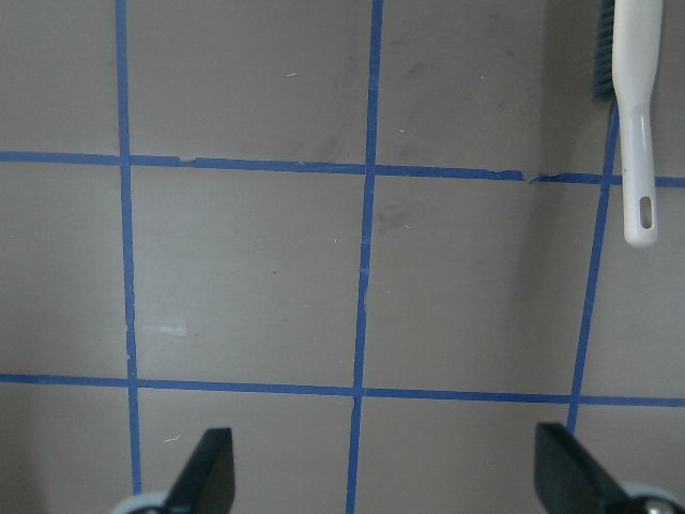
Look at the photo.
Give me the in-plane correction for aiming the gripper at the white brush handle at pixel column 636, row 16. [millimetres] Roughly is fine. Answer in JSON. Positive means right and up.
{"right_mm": 232, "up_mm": 234}

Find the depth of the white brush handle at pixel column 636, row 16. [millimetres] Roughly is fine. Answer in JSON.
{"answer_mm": 417}

